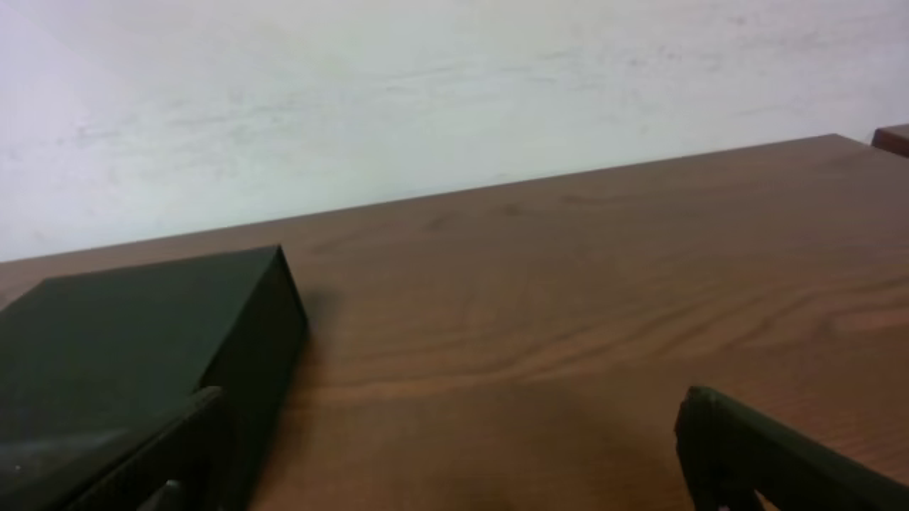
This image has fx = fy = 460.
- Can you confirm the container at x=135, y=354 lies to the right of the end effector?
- nope
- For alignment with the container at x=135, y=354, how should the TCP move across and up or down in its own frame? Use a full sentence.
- The in-plane displacement from the gripper axis to the container at x=135, y=354 amounts to 19 centimetres left and 10 centimetres down.
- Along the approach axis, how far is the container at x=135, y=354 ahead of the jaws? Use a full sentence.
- The along-axis distance from the fingertips to the container at x=135, y=354 works out to 15 centimetres.
